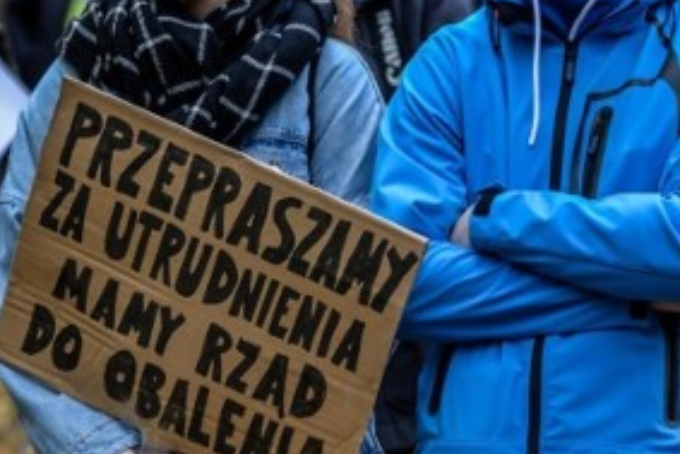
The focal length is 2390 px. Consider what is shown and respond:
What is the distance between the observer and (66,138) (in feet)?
13.2

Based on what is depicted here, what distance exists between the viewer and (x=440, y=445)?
399cm

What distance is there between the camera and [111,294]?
404 cm

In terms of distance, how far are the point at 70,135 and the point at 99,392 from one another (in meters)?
0.44

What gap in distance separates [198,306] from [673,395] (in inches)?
31.4

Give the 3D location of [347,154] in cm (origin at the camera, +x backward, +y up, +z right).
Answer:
(-428, 13, 1)

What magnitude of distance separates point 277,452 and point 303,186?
446 mm

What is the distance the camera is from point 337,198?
396cm

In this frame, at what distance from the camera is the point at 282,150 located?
4215 millimetres

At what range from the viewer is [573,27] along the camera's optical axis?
410cm

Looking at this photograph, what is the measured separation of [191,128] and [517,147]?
0.56 meters

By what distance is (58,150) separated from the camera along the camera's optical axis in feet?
13.3

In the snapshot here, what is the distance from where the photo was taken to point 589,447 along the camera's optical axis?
390cm

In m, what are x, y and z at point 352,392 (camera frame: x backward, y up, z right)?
(-3.97, -0.27, 0.02)

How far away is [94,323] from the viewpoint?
4049 millimetres

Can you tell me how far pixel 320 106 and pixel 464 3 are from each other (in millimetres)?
1215

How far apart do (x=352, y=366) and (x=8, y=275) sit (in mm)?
680

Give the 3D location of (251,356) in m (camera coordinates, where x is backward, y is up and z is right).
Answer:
(-3.98, -0.22, -0.15)
